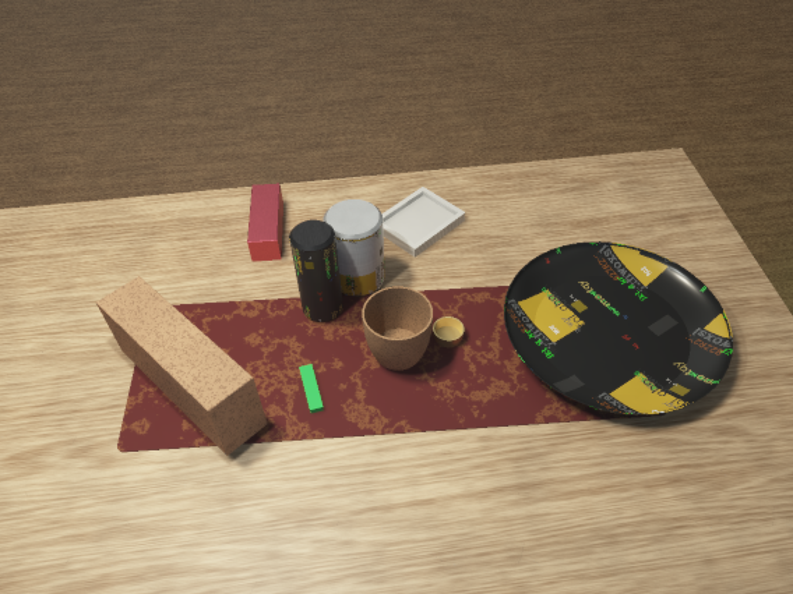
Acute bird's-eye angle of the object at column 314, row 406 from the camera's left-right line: 74°
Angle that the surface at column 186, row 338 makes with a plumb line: 90°
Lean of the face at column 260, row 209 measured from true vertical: 90°
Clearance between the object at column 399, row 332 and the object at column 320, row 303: 5 cm
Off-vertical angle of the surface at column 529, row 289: 66°
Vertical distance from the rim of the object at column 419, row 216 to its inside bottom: 1 cm
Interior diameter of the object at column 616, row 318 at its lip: 28 cm
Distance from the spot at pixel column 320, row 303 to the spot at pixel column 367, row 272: 8 cm
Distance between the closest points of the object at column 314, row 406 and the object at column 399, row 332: 7 cm
